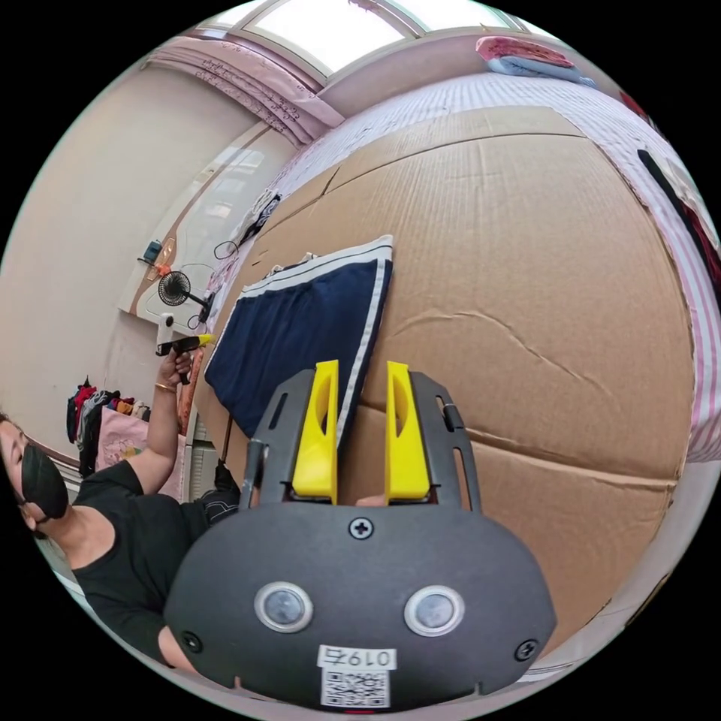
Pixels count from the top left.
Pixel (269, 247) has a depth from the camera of 80.1 centimeters.
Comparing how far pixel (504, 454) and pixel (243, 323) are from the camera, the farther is pixel (243, 323).
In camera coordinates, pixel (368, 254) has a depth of 32.1 centimeters.
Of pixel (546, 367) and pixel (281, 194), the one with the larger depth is pixel (281, 194).
